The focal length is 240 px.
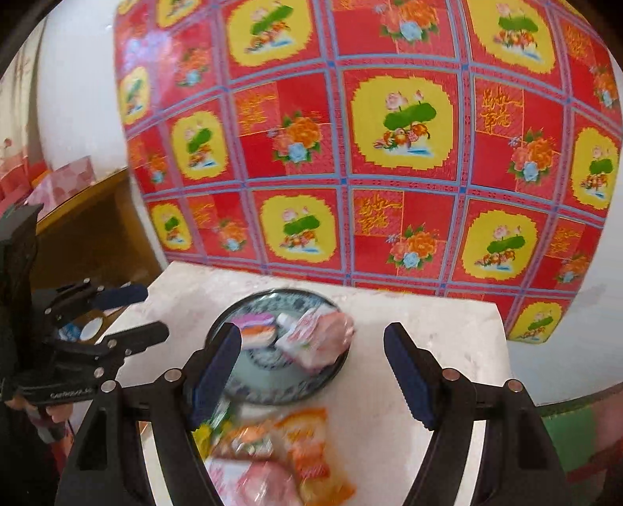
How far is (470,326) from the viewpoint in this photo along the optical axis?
250 mm

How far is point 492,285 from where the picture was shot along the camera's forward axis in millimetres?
289

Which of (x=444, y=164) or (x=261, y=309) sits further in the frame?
(x=261, y=309)

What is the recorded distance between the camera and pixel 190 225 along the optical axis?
0.429 metres

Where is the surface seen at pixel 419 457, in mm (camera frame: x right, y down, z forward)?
(96, 179, 140)

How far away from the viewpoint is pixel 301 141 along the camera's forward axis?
0.278 metres

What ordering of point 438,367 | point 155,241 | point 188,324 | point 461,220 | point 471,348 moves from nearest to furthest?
point 438,367, point 471,348, point 461,220, point 188,324, point 155,241

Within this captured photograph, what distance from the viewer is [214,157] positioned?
0.327 meters

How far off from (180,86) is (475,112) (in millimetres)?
401

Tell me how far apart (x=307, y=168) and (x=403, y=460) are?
0.339m

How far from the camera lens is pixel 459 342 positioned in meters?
0.236

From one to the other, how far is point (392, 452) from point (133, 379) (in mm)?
329

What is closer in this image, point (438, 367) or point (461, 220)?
point (438, 367)

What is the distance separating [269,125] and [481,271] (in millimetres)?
352

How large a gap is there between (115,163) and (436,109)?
0.636 meters

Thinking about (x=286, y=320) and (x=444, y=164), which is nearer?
(x=444, y=164)

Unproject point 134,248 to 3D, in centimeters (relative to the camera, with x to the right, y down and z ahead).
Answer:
(-44.2, -1.5, 48.7)

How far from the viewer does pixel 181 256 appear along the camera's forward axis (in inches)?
19.41

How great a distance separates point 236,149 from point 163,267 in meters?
0.419

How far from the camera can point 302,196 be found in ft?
1.058

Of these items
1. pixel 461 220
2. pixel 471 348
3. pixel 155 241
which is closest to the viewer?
pixel 471 348

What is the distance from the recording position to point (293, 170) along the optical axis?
304 mm

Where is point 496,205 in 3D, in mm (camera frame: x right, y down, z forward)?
(227, -61, 231)
